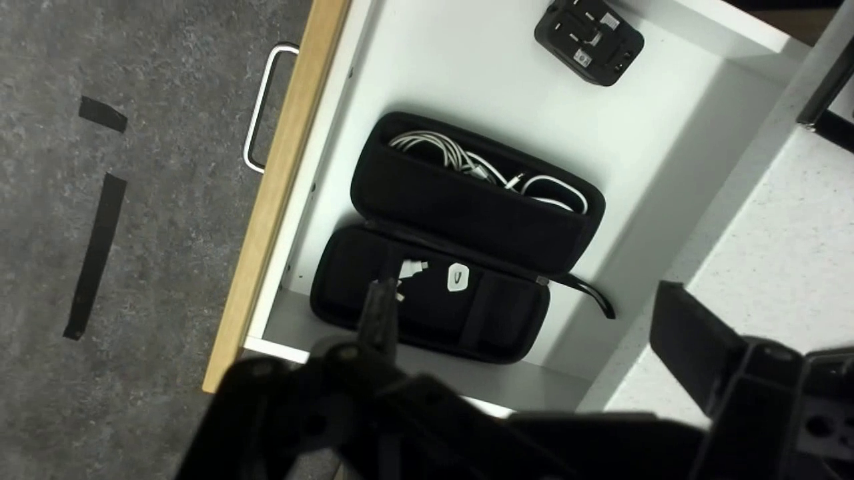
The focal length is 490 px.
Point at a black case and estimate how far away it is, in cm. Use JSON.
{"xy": [446, 219], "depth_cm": 47.0}
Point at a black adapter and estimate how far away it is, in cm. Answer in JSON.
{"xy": [582, 32], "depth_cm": 40.6}
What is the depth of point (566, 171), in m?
0.46
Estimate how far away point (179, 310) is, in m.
1.28
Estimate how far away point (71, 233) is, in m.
1.19
